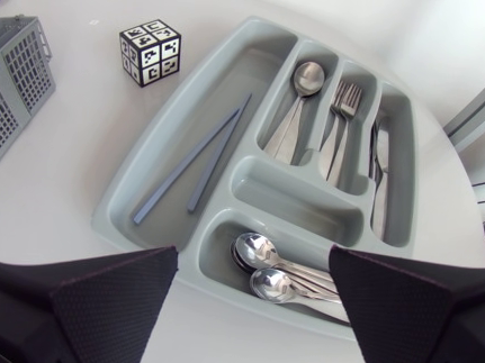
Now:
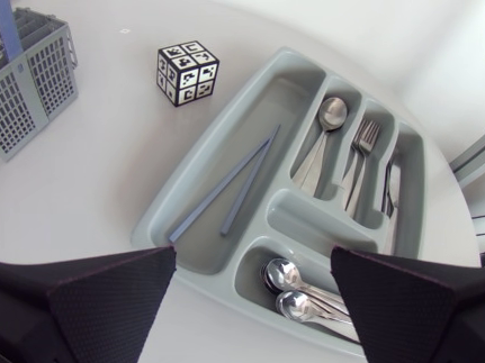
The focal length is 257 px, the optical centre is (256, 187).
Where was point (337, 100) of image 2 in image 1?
[312, 64]
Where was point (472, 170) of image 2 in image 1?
[466, 133]
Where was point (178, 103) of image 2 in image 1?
[143, 83]
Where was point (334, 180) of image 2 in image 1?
[311, 145]
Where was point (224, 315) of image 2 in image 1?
[195, 299]
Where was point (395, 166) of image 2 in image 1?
[382, 130]
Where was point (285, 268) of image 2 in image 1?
[255, 242]
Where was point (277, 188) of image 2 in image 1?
[241, 156]
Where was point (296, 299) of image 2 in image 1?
[270, 277]
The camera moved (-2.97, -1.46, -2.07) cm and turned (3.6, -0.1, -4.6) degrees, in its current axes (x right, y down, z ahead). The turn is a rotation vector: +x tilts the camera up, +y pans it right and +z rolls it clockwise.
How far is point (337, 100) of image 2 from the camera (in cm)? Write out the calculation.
Same point in image 1: (312, 64)
Lens distortion: too large to triangulate
Depth ≈ 37.0 cm
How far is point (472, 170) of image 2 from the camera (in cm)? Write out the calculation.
Same point in image 1: (466, 133)
Lens distortion: too large to triangulate
Depth ≈ 42.2 cm
